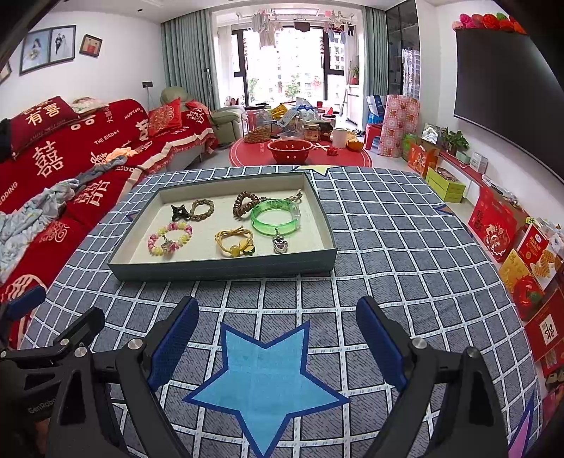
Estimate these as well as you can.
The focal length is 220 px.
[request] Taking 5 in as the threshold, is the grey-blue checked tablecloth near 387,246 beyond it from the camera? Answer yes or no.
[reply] Yes
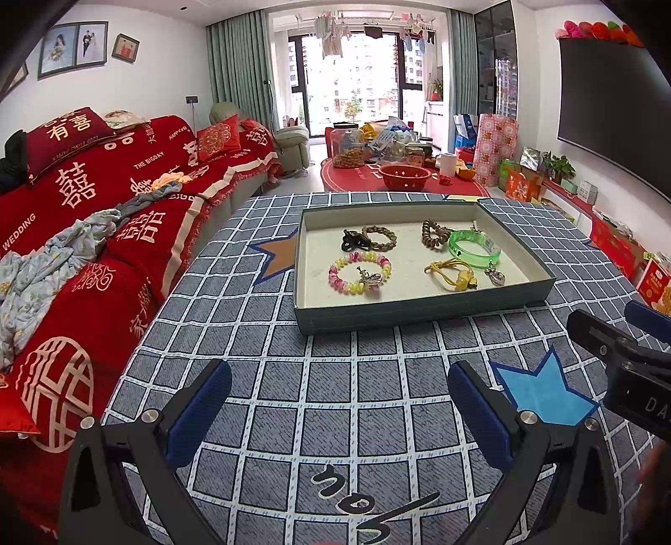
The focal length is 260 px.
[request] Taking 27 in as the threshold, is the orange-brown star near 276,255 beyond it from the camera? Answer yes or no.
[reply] No
